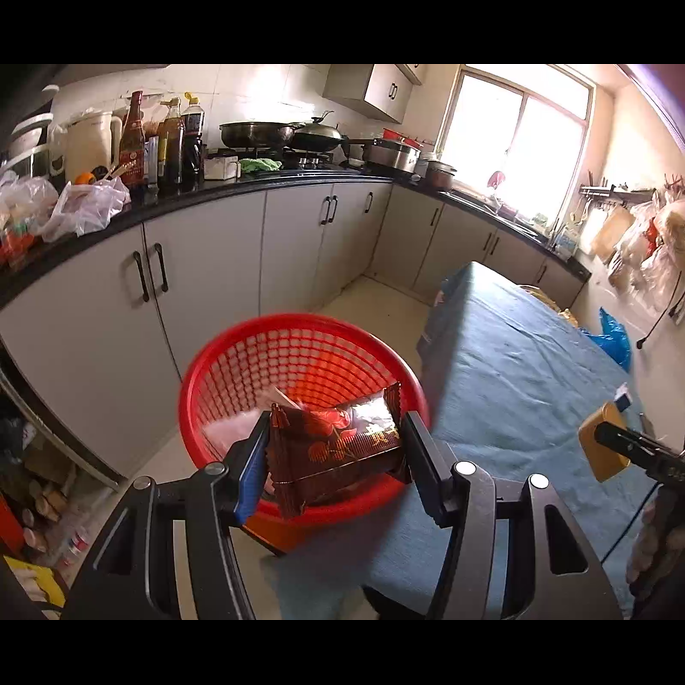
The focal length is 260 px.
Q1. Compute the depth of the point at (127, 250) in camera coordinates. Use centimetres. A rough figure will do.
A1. 38

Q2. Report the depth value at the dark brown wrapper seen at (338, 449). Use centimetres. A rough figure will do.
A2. 10

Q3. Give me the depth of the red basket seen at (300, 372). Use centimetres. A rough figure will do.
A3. 31

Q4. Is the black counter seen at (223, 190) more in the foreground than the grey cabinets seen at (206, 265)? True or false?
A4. True.

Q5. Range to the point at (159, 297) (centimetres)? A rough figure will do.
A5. 52

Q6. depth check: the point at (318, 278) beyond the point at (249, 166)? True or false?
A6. True.

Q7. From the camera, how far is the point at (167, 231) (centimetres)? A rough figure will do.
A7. 45

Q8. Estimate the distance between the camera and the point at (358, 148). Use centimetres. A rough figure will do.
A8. 148

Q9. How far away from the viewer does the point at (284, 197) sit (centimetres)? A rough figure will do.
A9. 73

